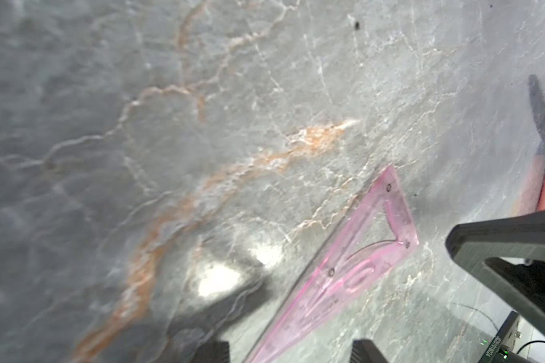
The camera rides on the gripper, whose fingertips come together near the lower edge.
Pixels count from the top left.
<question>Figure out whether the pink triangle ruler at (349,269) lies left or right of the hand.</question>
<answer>Right.</answer>
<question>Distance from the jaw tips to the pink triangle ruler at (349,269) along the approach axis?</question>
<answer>About 4.5 centimeters.</answer>
